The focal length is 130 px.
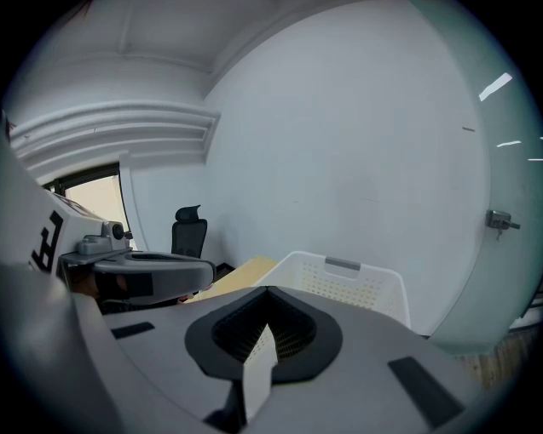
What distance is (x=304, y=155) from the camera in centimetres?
73.6

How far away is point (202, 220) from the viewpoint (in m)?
1.086

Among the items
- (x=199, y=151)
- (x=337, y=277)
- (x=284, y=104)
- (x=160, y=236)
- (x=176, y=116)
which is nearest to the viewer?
(x=337, y=277)

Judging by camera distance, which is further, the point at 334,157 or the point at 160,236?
the point at 160,236

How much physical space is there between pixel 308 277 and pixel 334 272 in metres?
0.070

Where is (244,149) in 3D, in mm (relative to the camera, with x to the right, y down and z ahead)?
(-231, -582, 1028)

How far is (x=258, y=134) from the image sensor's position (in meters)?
0.900

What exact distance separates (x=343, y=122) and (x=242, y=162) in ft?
2.696

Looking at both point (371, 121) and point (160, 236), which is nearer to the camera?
point (371, 121)

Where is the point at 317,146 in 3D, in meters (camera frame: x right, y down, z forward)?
(0.265, -0.405, 0.676)

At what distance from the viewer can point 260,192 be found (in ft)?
3.390

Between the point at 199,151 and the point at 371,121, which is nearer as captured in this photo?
the point at 371,121

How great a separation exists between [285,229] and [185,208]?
99.6 cm

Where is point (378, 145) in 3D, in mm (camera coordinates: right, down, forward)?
(518, -350, 487)

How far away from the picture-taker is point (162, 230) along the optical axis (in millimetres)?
1187

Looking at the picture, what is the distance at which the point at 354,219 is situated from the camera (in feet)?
2.130

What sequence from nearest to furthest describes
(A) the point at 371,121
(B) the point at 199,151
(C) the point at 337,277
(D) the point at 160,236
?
(C) the point at 337,277 < (A) the point at 371,121 < (D) the point at 160,236 < (B) the point at 199,151

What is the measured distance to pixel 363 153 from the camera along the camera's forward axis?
0.541m

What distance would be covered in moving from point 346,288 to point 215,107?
185.0 centimetres

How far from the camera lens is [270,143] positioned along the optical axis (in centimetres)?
86.0

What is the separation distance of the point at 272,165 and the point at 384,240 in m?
0.843

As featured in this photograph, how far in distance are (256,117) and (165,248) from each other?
5.358 feet

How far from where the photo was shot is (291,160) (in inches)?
31.51
